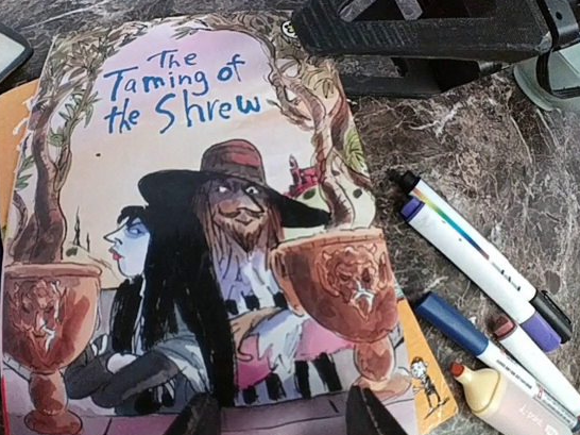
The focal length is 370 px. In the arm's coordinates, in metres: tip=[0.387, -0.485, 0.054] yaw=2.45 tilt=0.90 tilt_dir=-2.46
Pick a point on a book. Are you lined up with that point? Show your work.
Book: at (195, 247)
Spot straight below the gripper: (283, 406)
Error right in the picture ≈ -0.027 m
Error up in the picture ≈ 0.048 m
Picture right, in the arm's axes = (cos(yaw), sin(yaw)) = (cos(2.45), sin(2.45)) = (-0.770, 0.638)
Picture up, in the arm's axes = (-sin(yaw), cos(yaw)) = (-0.638, -0.770)
Move = error right * picture right + error up * picture up = -0.027 * (-0.770, 0.638) + 0.048 * (-0.638, -0.770) = (-0.010, -0.054) m
New position = tip + move = (0.387, -0.485) + (-0.010, -0.054) = (0.377, -0.539) m
Length of the move = sqrt((-0.010)^2 + (-0.054)^2) = 0.055 m
Lined up (within 0.02 m)? 0.055 >= 0.02, so no
